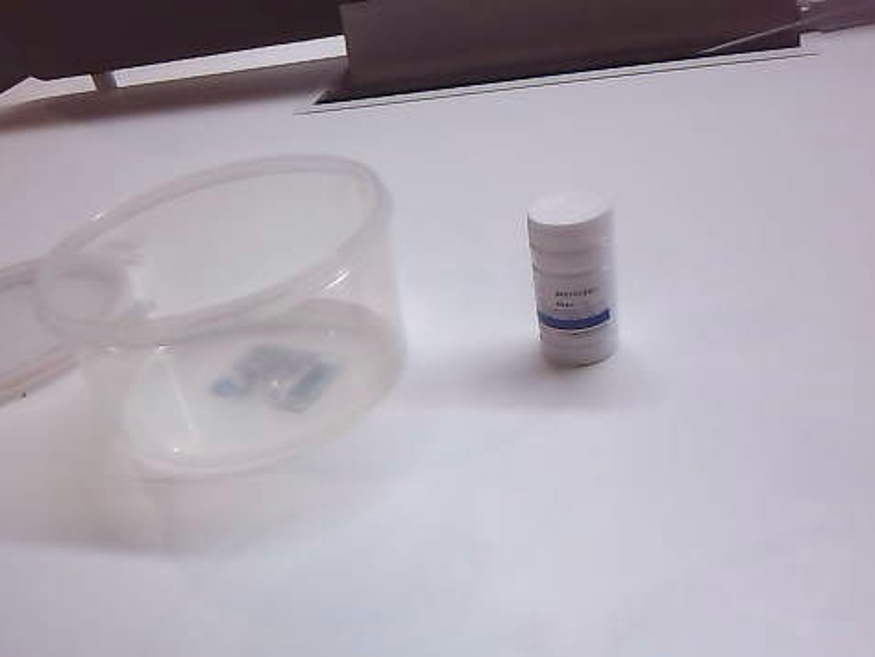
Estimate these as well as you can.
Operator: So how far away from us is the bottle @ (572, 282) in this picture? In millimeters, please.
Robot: 326mm
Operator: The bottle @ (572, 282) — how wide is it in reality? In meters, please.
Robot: 0.031m
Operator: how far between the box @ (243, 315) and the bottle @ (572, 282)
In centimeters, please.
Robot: 12.7cm
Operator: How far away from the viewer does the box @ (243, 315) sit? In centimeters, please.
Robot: 30.3cm
